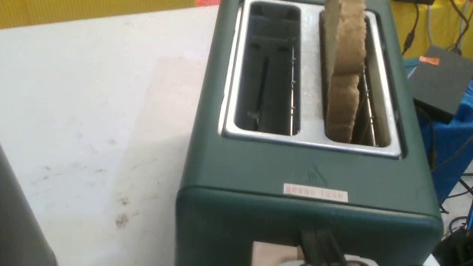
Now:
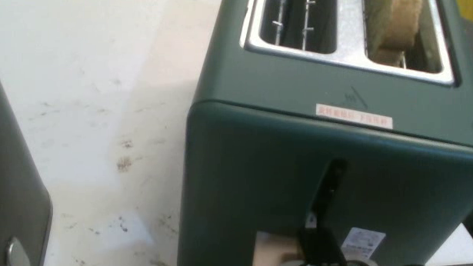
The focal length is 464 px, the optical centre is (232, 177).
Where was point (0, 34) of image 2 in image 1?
[2, 102]
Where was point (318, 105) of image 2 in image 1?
[285, 185]
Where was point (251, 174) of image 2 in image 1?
[233, 242]
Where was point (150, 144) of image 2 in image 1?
[145, 199]
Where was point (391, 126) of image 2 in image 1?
[346, 199]
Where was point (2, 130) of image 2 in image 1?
[15, 210]
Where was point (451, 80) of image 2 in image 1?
[398, 152]
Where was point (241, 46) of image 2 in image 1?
[219, 133]
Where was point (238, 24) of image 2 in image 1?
[216, 112]
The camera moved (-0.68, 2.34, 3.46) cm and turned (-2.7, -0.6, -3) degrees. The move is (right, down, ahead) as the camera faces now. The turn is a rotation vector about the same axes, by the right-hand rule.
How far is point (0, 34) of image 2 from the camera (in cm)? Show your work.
Match in image 1: (2, 102)
Lens distortion: small
With the camera's turn undone = (2, 102) rotated by (2.7, 0.6, 3) degrees = (11, 68)
Shift in y = 68 - 34 = 34 px
Pixels from centre = 68 - 177 = -109 px
Depth = (focal length * move down - pixels from centre * move ahead) / shift = (464 * 2.34 - (-109) * 3.46) / 34 = (1085.76 - (-377.14)) / 34 = 1462.9 / 34 = 43.0 cm
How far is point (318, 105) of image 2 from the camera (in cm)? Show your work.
Match in image 1: (285, 185)
Lens distortion: small
With the camera's turn undone = (285, 185) rotated by (2.7, 0.6, 3) degrees = (290, 166)
Shift in y = 166 - 105 = 61 px
Pixels from centre = 166 - 177 = -11 px
Depth = (focal length * move down - pixels from centre * move ahead) / shift = (464 * 2.34 - (-11) * 3.46) / 61 = (1085.76 - (-38.06)) / 61 = 1123.82 / 61 = 18.4 cm
